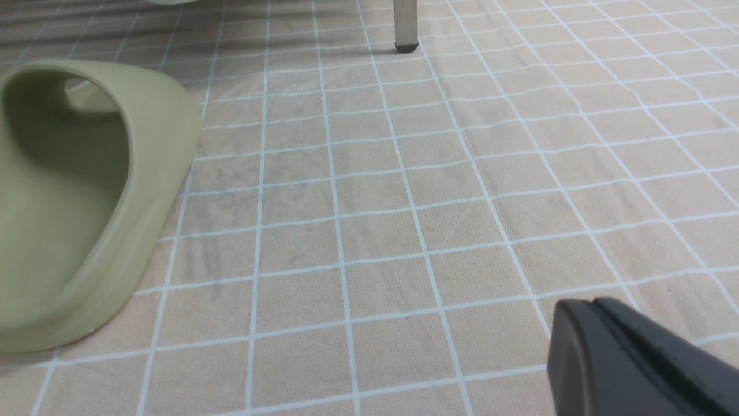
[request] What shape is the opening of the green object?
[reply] Rounded, roughly oval
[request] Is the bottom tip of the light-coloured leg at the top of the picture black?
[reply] Yes, it is black.
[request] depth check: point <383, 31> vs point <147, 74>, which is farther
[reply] point <383, 31>
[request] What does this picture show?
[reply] A pale green, hollow object lies on its side on a pinkish-beige surface with a grid of white lines, with a light-coloured leg at the back and a dark gripper part in the lower right corner.
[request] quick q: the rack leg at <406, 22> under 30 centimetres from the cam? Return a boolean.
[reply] false
